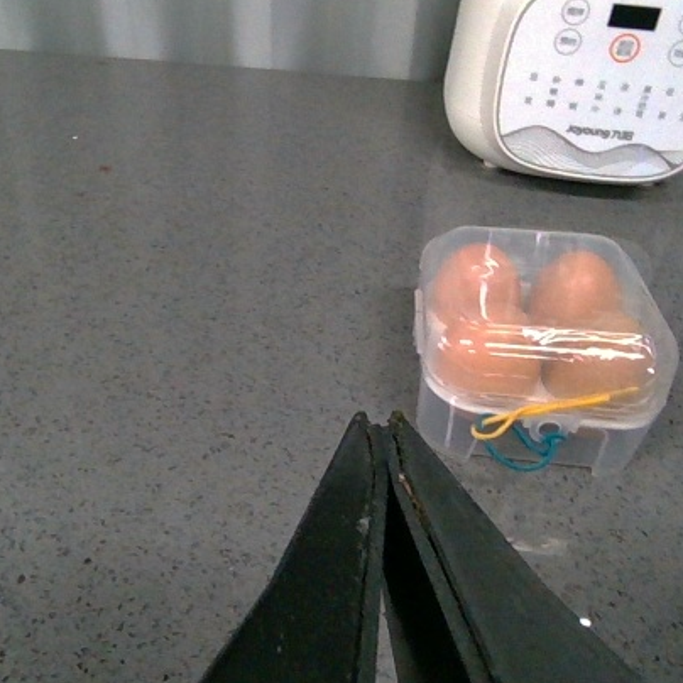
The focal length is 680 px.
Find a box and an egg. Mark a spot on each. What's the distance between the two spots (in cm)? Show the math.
Box: pixel (546, 344), depth ≈ 27.6 cm
Egg: pixel (606, 357), depth ≈ 26.3 cm
Difference across the image ≈ 1.9 cm
Depth difference = 27.6 - 26.3 = 1.3 cm
Total distance = √(difference across the image² + depth difference²) = √(1.9² + 1.3²) = 2.3 cm
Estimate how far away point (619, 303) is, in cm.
30.5
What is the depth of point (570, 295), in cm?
30.9
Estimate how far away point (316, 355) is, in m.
0.35
